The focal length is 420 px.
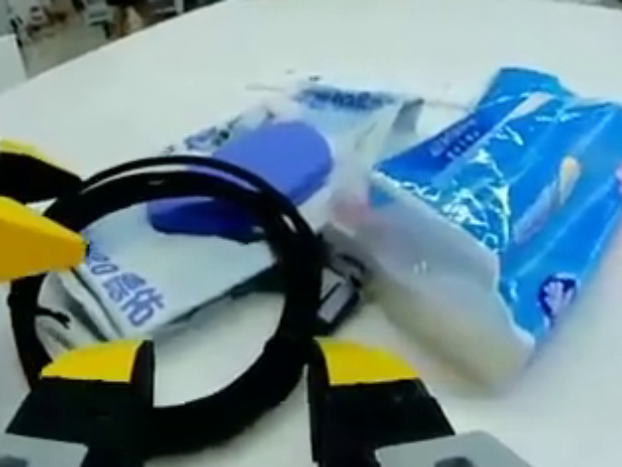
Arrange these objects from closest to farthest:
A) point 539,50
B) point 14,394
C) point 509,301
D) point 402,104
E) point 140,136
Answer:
point 509,301 < point 14,394 < point 402,104 < point 140,136 < point 539,50

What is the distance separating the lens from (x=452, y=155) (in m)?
0.131

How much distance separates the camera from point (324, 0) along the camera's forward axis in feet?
2.540

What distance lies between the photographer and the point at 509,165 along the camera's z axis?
0.121 meters

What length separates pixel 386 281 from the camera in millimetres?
155

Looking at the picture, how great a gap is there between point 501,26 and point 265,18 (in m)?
0.413

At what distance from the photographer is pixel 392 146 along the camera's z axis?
0.229 metres

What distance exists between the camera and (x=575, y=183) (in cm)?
12.9

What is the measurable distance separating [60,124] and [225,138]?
0.237m

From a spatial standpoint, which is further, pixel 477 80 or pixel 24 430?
pixel 477 80

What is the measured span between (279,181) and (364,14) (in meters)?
0.532

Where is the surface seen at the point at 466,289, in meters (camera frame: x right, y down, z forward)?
(0.048, 0.018, 0.123)

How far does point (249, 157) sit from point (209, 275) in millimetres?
85

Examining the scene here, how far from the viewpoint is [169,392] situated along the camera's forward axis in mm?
145

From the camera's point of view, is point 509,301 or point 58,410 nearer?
point 58,410

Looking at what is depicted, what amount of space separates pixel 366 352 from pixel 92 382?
0.068 meters

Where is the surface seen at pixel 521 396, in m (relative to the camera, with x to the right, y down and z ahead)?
(0.078, 0.061, 0.132)

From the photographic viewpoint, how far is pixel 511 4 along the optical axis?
2.108 feet

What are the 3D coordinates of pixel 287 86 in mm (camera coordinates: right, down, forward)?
(-20, -137, 377)

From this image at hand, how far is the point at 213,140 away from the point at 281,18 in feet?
1.629

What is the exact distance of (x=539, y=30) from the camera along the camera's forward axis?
486mm

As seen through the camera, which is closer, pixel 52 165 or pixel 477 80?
pixel 52 165

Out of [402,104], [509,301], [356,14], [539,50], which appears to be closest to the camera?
[509,301]
